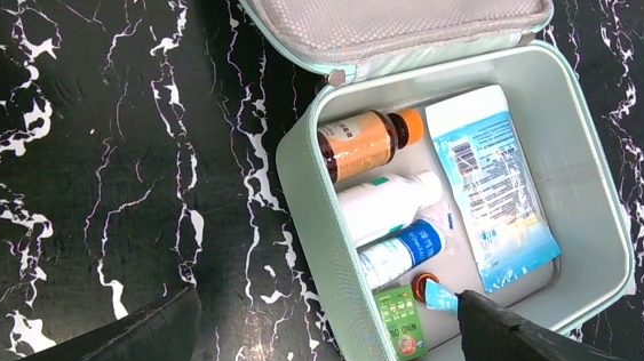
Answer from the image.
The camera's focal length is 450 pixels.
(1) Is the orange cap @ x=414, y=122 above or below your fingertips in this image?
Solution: above
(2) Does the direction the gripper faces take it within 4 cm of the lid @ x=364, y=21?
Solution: yes
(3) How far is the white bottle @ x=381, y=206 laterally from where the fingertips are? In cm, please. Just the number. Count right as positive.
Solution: 3.8
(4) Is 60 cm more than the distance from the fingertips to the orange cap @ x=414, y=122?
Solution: yes
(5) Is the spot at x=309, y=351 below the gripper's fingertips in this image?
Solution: yes
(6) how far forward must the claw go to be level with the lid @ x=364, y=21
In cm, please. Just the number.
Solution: 22.8
